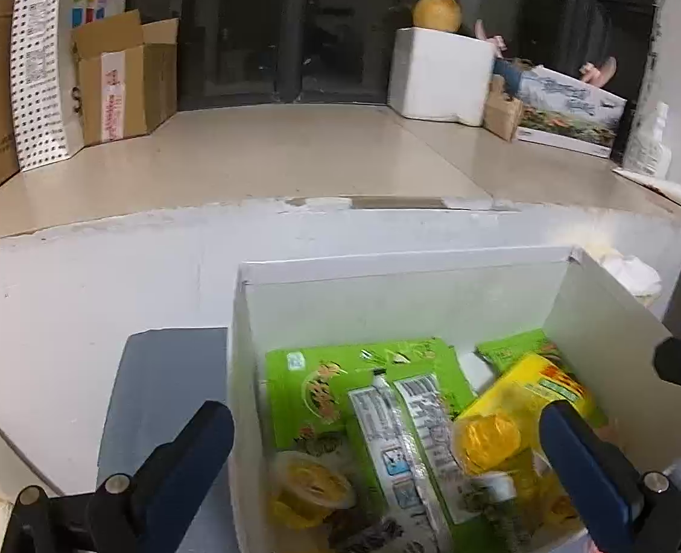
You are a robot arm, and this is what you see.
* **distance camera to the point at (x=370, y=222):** 320 millimetres
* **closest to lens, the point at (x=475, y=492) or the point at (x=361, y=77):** The point at (x=475, y=492)
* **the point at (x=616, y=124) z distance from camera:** 598 millimetres
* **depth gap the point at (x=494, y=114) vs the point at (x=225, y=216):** 307 millimetres
